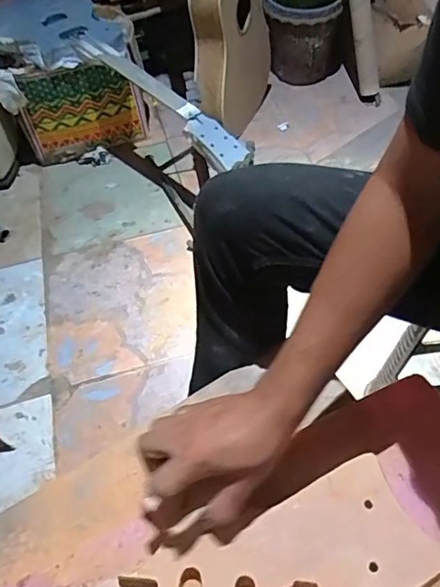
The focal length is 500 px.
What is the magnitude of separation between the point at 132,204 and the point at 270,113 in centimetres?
57.6

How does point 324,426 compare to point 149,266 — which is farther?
point 149,266

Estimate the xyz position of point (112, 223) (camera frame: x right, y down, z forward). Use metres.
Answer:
(-0.285, -0.190, 1.356)

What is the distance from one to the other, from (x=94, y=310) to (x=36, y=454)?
33.4cm

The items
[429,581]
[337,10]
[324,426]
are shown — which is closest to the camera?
[429,581]

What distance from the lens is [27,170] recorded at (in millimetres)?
1478

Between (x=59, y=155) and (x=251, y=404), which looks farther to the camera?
(x=59, y=155)

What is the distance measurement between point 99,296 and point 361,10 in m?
1.14

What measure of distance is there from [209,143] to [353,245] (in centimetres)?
75.9

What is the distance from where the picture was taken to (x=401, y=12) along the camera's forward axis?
1464 mm

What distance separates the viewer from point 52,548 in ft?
1.74

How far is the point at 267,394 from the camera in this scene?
438mm

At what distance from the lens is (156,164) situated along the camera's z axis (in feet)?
4.70

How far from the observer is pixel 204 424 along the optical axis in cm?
44.9

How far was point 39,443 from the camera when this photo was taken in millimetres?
1021

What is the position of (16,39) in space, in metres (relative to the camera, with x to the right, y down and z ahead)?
(-0.522, -0.657, 1.305)

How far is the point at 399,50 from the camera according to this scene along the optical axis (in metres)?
1.56

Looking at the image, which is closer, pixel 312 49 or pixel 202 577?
pixel 202 577

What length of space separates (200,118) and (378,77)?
80.2 centimetres

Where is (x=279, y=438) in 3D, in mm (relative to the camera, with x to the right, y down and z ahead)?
(51, 123, 428)

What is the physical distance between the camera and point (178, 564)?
1.496 ft

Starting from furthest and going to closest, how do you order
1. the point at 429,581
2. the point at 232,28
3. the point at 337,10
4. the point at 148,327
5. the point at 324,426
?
the point at 337,10
the point at 232,28
the point at 148,327
the point at 324,426
the point at 429,581

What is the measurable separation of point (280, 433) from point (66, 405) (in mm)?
734
